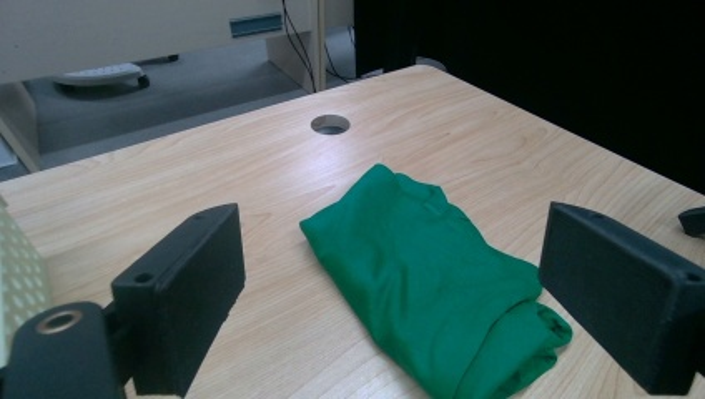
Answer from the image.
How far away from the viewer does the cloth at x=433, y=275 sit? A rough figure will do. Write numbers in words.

twenty-seven centimetres

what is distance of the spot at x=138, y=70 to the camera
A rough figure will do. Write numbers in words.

one hundred sixty-eight centimetres

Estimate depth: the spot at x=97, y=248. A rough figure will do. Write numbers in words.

twenty-nine centimetres

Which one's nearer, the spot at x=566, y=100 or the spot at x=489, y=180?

the spot at x=489, y=180

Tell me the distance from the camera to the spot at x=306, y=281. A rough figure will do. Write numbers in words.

twenty-eight centimetres

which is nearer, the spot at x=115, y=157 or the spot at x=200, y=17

the spot at x=115, y=157

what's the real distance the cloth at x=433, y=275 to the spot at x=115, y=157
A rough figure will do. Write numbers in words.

thirty-five centimetres

